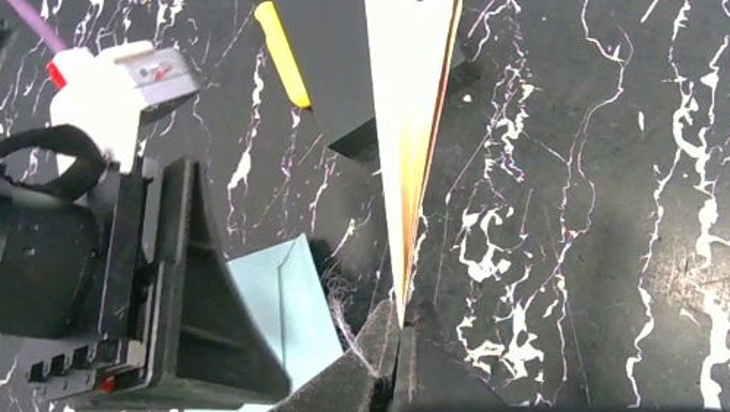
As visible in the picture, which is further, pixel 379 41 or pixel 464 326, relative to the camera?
pixel 464 326

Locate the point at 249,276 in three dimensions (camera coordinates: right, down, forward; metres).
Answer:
(-0.074, 0.047, 0.426)

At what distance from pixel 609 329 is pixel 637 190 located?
7.4 centimetres

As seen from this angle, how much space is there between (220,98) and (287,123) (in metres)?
0.07

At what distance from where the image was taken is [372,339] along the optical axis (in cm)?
11.3

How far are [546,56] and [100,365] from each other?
27.6cm

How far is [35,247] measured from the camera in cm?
24.3

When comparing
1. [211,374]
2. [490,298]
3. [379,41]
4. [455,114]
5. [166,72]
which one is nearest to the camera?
[379,41]

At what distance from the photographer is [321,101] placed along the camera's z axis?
0.40 meters

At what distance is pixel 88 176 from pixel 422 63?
7.57 inches

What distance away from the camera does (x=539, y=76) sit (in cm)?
36.1

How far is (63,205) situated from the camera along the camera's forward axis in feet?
0.85

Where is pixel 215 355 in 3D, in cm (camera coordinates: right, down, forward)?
(-6.3, 6.5, 27.8)

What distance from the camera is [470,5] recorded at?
1.286ft

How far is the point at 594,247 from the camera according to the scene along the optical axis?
0.33 m

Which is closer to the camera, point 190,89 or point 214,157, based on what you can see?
point 190,89

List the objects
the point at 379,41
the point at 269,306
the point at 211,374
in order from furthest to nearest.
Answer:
1. the point at 269,306
2. the point at 211,374
3. the point at 379,41

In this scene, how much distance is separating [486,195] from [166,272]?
185mm

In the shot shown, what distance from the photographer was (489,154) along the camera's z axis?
36.7 cm

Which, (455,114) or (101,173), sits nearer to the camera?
(101,173)

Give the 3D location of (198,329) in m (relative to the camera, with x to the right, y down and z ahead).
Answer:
(-0.069, 0.053, 0.275)

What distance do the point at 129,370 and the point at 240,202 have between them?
8.47 inches

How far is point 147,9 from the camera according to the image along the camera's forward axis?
53.7 centimetres
